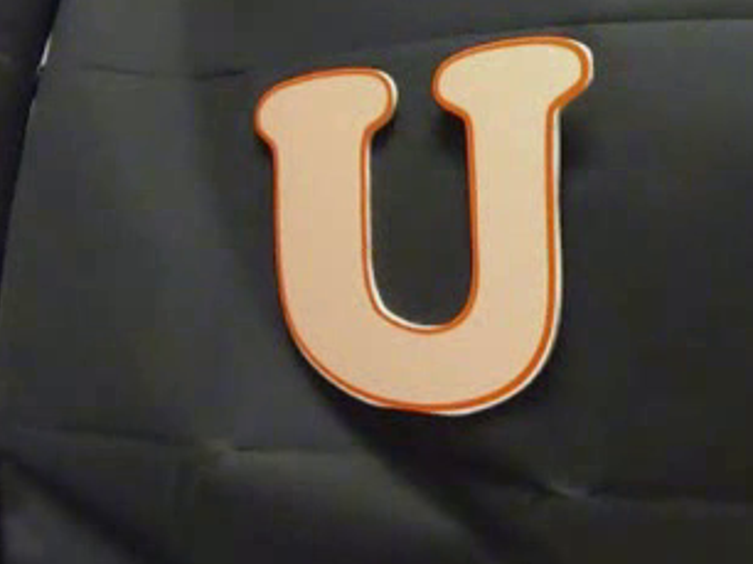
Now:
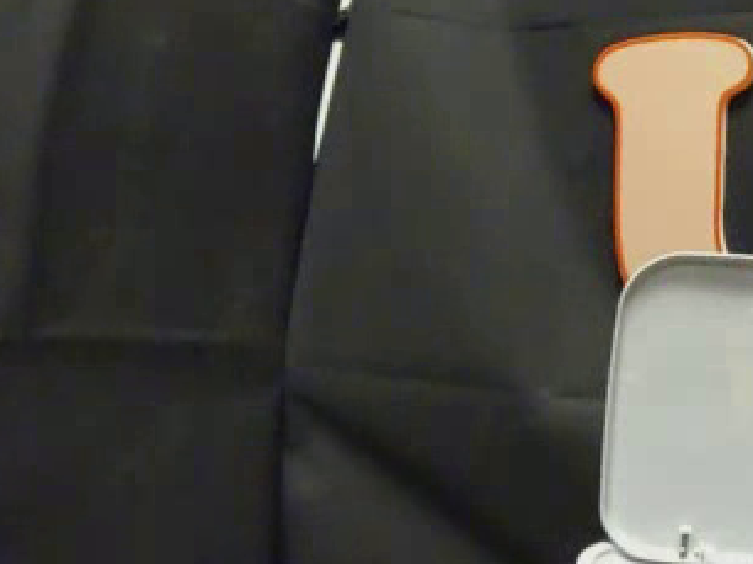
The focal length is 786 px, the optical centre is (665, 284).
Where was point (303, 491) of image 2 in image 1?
[22, 548]
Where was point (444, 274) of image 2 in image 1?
[120, 327]
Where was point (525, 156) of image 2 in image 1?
[190, 203]
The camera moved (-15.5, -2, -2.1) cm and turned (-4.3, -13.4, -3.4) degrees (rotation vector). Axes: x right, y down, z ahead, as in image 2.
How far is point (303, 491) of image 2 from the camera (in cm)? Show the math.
Match in image 1: (22, 548)
Lens distortion: too large to triangulate
Depth by eye ≈ 80.1 cm
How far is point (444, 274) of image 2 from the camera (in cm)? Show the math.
Match in image 1: (120, 327)
Lens distortion: too large to triangulate
Depth by eye ≈ 79.0 cm
